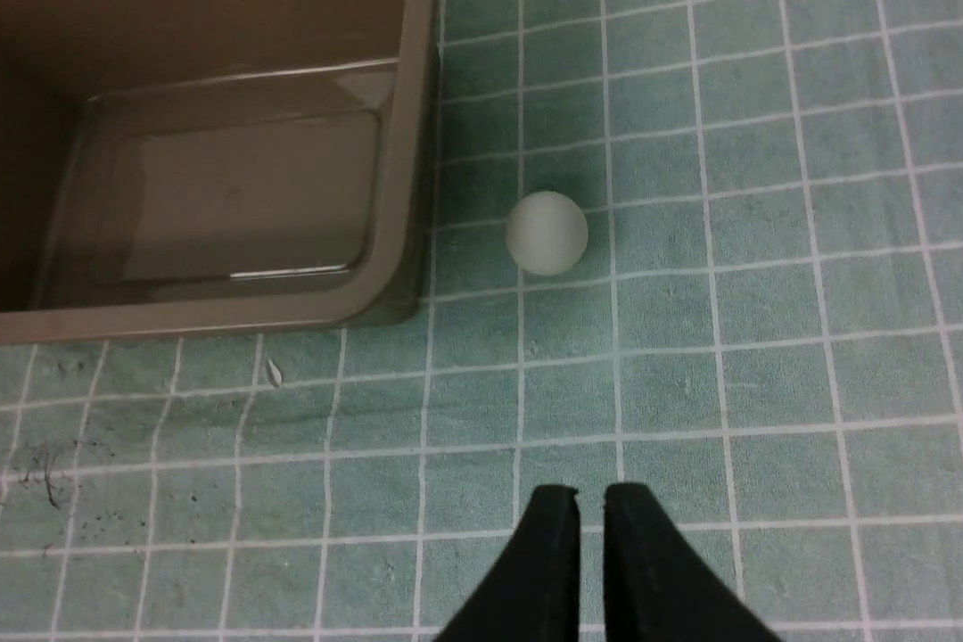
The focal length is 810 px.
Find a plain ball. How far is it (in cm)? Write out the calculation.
Pixel: (547, 233)
Opposite edges: (547, 191), (547, 276)
Apparent size = 276 − 191 = 85 px
Real size ≈ 4.1 cm
Distance = focal length × real size / apparent size = 810 × 4.1 / 85 = 39.1 cm
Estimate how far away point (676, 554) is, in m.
0.09
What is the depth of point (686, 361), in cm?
37.9
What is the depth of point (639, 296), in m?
0.39
